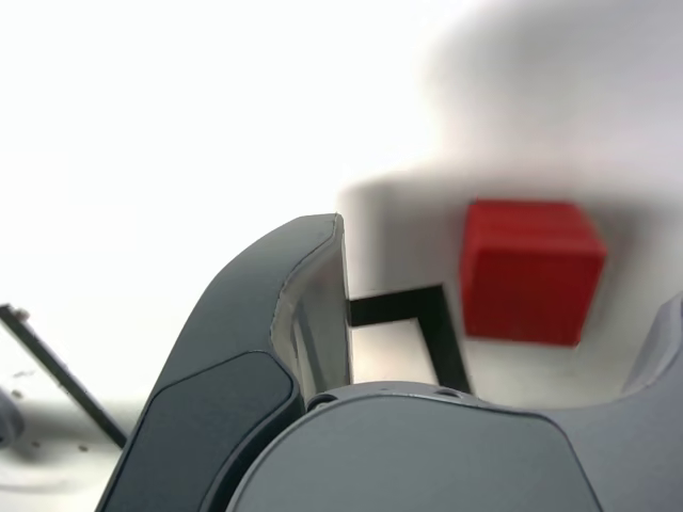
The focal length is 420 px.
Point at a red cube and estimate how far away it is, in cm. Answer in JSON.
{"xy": [531, 258], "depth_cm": 13.6}
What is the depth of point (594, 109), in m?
0.144
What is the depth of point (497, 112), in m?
0.150
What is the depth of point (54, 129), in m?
0.192
